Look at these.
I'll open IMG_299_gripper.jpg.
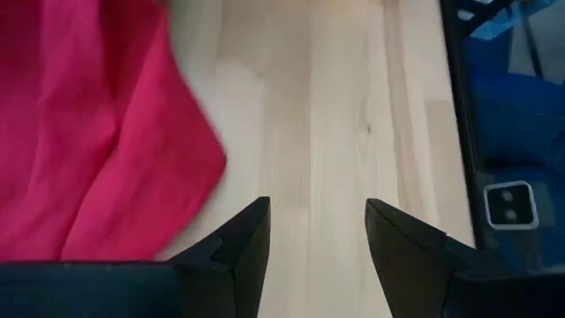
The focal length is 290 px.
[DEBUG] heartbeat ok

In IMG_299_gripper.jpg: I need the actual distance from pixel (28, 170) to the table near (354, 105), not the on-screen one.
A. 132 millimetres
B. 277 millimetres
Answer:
B
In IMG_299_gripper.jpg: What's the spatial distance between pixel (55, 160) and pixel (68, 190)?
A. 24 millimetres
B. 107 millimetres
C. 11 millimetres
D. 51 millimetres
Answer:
A
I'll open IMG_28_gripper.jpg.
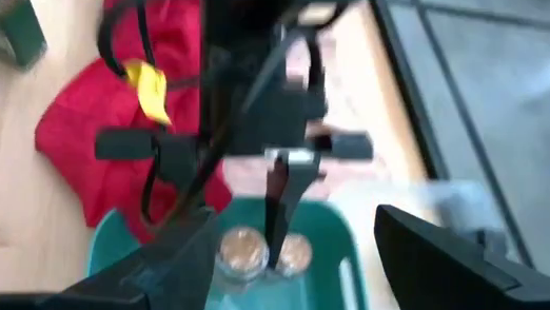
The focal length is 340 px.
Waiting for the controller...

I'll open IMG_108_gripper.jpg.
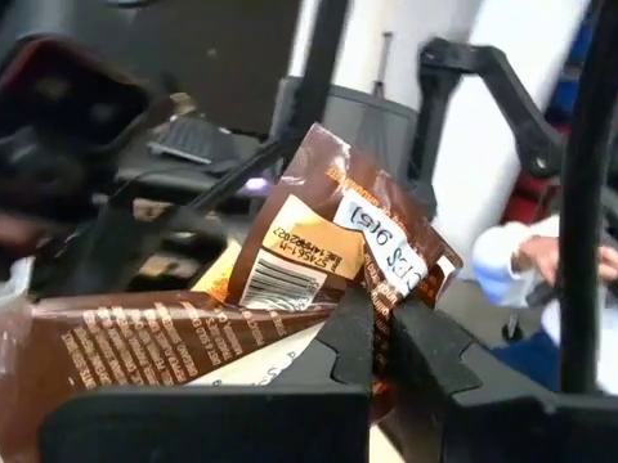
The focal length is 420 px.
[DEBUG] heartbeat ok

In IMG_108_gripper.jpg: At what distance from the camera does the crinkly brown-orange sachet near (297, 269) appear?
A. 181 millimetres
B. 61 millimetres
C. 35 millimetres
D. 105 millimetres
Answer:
D
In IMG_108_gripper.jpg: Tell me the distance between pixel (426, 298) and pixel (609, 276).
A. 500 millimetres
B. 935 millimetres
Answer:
A
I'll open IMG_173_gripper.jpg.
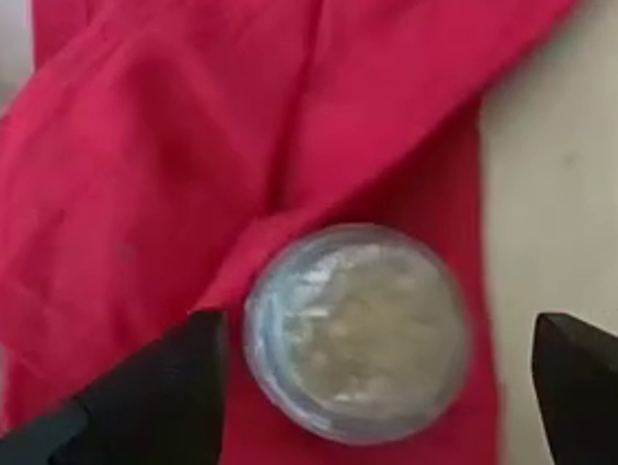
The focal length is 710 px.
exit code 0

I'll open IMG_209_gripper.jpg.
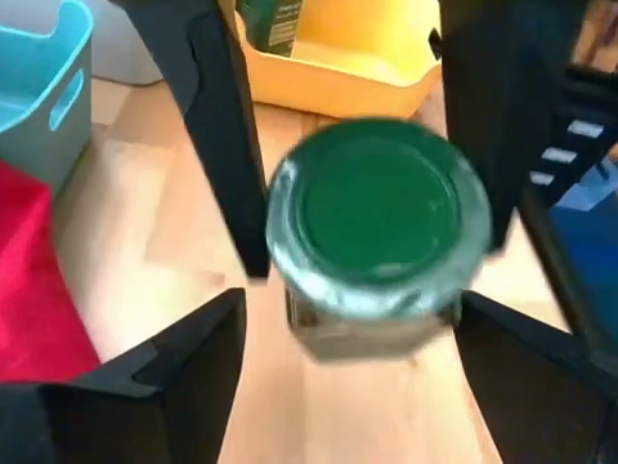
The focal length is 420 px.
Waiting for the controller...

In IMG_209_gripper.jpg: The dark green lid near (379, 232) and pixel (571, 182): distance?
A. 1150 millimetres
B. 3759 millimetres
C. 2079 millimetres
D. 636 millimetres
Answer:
D
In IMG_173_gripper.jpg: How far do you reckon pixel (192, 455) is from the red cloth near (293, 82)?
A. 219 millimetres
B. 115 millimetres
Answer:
B
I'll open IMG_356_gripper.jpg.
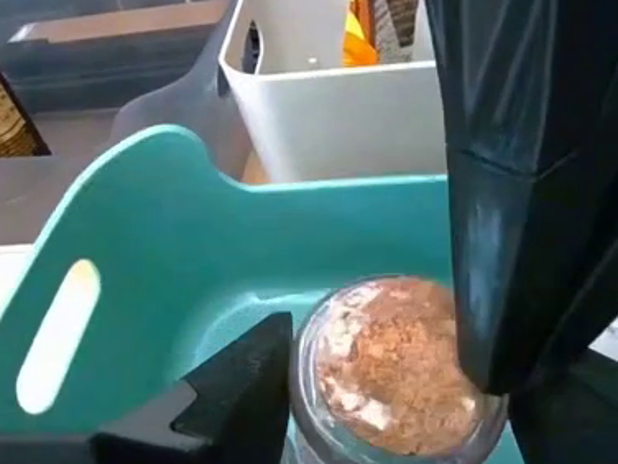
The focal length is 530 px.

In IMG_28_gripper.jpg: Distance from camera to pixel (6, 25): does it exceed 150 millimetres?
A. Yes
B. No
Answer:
A
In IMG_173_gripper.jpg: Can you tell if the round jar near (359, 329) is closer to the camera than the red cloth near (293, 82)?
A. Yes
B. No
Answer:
A
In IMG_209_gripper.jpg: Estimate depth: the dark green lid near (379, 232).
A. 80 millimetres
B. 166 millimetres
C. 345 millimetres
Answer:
A
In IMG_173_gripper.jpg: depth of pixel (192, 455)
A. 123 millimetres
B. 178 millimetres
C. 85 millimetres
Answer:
C
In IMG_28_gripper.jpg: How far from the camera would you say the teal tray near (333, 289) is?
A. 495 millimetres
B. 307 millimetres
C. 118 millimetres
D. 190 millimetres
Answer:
B
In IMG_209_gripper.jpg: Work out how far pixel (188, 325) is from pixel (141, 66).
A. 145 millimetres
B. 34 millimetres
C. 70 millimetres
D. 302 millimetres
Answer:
D
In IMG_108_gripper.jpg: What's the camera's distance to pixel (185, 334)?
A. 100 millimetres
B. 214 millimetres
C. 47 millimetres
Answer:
A
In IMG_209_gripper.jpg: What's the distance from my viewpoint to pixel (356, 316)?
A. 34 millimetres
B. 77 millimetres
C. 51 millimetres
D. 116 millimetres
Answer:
B
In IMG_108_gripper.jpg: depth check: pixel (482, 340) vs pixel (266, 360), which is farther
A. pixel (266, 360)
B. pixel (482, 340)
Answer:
B
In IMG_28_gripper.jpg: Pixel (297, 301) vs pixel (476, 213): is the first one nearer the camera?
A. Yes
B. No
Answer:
A
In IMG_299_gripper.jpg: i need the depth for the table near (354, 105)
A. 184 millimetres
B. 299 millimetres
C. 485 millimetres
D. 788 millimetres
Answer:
B
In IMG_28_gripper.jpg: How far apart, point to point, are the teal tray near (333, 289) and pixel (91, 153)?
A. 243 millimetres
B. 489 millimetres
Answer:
A
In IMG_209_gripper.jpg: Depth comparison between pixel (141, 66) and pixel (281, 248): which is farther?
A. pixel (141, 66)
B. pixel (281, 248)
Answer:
A
